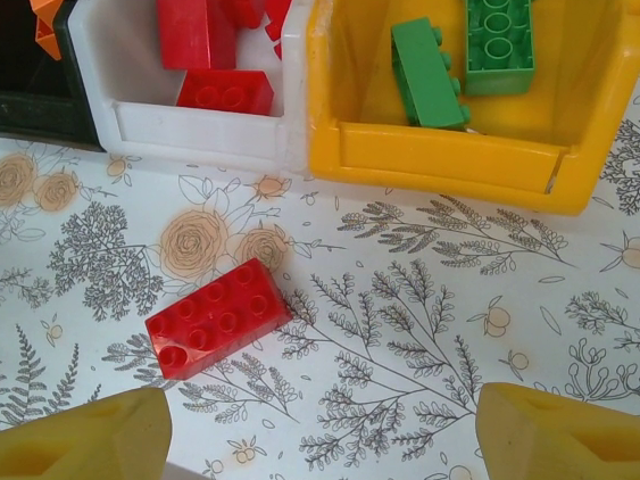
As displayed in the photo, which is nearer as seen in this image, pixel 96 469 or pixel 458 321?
pixel 96 469

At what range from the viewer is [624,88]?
155 millimetres

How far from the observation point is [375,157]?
0.648 feet

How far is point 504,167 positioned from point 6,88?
0.319 meters

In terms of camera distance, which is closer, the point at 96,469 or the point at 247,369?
the point at 96,469

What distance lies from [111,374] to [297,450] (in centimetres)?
10.6

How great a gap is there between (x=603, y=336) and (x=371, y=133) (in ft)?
0.435

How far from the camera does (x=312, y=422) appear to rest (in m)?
0.203

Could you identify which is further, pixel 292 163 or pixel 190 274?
pixel 190 274

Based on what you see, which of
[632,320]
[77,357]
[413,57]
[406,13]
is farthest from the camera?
[406,13]

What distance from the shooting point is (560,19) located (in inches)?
9.41

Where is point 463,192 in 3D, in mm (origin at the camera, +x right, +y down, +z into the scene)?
(63, -21, 194)

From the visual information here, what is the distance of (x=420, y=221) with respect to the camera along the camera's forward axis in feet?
0.733

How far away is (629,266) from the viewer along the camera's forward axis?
7.73 inches

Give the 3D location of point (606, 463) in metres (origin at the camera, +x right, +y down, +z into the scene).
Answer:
(0.039, 0.031, 0.061)

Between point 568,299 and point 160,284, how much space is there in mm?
203

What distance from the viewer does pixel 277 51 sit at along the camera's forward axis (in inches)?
10.30

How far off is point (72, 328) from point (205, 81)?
156mm

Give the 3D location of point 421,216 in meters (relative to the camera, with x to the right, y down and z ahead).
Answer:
(0.051, -0.012, 0.224)

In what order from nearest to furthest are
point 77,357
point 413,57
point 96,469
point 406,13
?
point 96,469
point 413,57
point 77,357
point 406,13

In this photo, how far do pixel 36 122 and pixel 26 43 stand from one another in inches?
3.74

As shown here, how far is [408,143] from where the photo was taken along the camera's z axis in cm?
19.0

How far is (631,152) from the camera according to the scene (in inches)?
8.35
